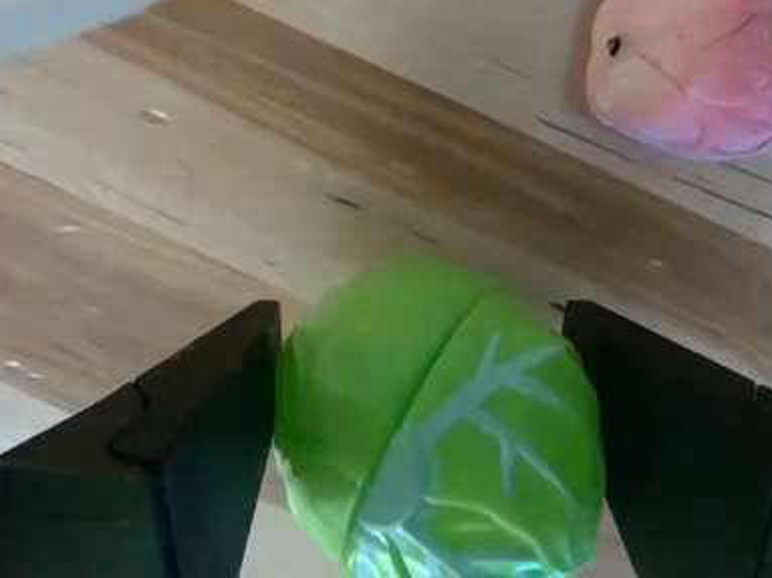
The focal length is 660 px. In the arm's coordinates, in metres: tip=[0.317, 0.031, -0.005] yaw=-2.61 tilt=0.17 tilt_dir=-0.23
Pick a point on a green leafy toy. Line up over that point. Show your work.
Green leafy toy: pixel (440, 456)
Spot straight below the gripper: (436, 335)
Offset right in the picture ≈ 0.001 m
Offset up in the picture ≈ -0.002 m
Picture right, in the arm's axes = (cos(yaw), sin(yaw)) = (cos(-2.61), sin(-2.61)) = (-0.862, -0.507)
Picture up, in the arm's axes = (-sin(yaw), cos(yaw)) = (0.507, -0.862)
Move = offset right × picture right + offset up × picture up = 0.001 × (-0.862, -0.507) + (-0.002) × (0.507, -0.862) = (-0.002, 0.001) m
Target = tip + move = (0.317, 0.031) + (-0.002, 0.001) = (0.315, 0.032) m
Distance to move = √((-0.002)² + 0.001²) = 0.002 m
Lined up already (within 0.02 m)? 0.002 < 0.02, so yes
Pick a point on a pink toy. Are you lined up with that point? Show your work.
Pink toy: pixel (718, 73)
Spot straight below the gripper: (436, 335)
Offset right in the picture ≈ 0.035 m
Offset up in the picture ≈ 0.043 m
Picture right, in the arm's axes = (cos(yaw), sin(yaw)) = (cos(-2.61), sin(-2.61)) = (-0.862, -0.507)
Picture up, in the arm's axes = (-sin(yaw), cos(yaw)) = (0.507, -0.862)
Move = offset right × picture right + offset up × picture up = 0.035 × (-0.862, -0.507) + 0.043 × (0.507, -0.862) = (-0.008, -0.055) m
Target = tip + move = (0.317, 0.031) + (-0.008, -0.055) = (0.309, -0.024) m
Distance to move = √((-0.008)² + (-0.055)²) = 0.056 m
Lined up (within 0.02 m)? 0.056 ≥ 0.02, so no
